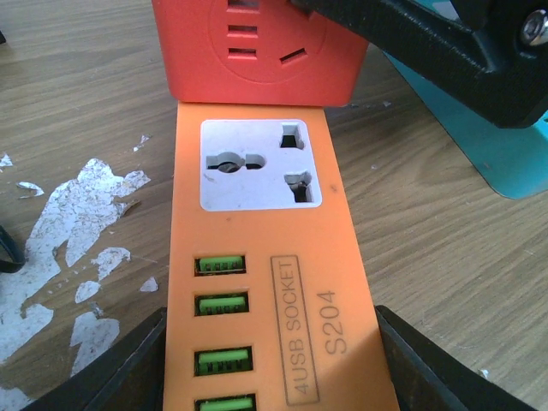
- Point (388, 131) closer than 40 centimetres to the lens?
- yes
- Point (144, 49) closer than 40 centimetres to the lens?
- yes
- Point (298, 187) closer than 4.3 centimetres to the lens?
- no
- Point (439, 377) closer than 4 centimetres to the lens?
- no
